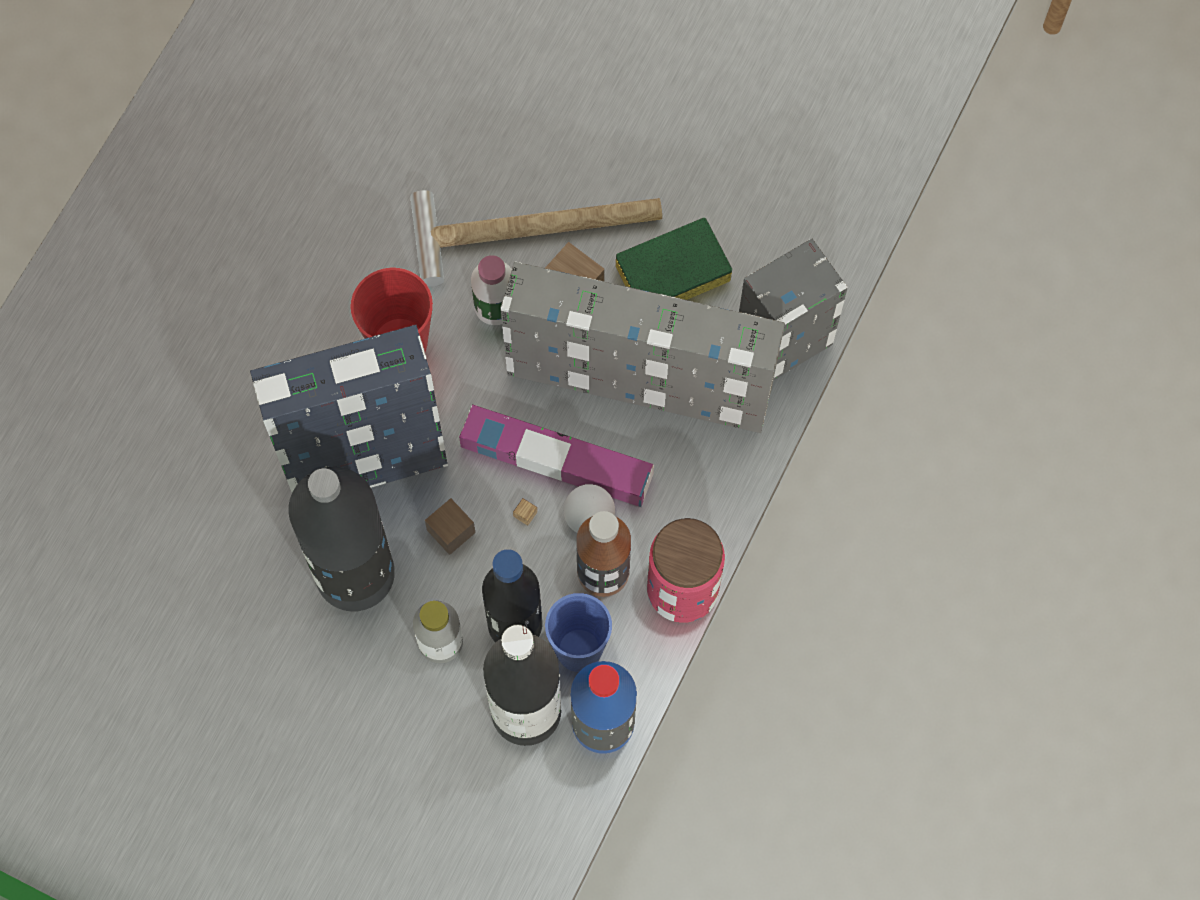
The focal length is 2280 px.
**Question:** Which sits further from the lens, pixel 351,248 or the bottle @ 603,706?
**Answer:** pixel 351,248

**Question:** Find the distance between the box @ 797,302 and the camera.
**Answer:** 8.0 feet

**Question:** I want to know how far the block @ 450,526 is from the camera.
**Answer:** 8.2 feet

**Question:** Report the point-to-point distance between the bottle @ 603,706 and the box @ 797,302.
**Answer:** 1.6 feet

**Question:** i need the depth for pixel 728,385
**Answer:** 8.1 feet

